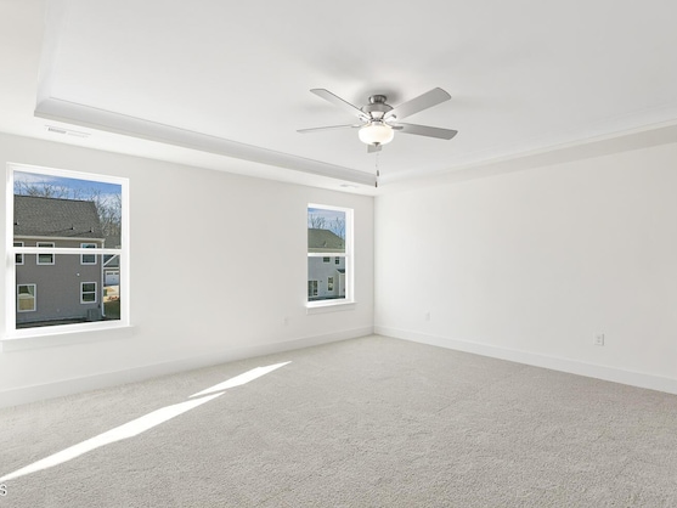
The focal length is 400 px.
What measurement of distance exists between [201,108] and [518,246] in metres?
3.75

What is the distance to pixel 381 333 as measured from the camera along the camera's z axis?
21.0 feet

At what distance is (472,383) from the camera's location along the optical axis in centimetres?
388

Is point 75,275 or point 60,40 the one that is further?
point 75,275

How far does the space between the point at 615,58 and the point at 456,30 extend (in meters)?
1.07

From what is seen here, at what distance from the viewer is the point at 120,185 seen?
13.7ft

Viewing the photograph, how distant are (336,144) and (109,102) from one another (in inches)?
78.5

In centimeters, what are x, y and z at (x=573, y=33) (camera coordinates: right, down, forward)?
(126, -119, 208)

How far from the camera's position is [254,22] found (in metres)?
2.07

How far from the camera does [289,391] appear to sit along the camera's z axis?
12.2 feet

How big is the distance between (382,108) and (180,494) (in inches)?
106

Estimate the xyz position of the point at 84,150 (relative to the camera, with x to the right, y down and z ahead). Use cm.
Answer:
(-240, -98, 386)

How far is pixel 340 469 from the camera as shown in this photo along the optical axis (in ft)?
7.66

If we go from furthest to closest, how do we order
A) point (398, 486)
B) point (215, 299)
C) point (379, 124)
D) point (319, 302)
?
point (319, 302)
point (215, 299)
point (379, 124)
point (398, 486)

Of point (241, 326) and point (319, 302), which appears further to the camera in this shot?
point (319, 302)

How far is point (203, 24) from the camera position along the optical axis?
2094 mm

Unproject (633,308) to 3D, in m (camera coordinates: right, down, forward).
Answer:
(2.93, 0.54, 3.80)

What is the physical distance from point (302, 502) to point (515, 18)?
8.82 feet

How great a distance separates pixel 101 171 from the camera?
394cm

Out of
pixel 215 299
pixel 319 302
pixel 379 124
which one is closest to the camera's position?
pixel 379 124

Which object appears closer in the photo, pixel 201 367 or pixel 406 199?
pixel 201 367

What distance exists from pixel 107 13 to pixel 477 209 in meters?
4.33

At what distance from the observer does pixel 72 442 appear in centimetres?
274
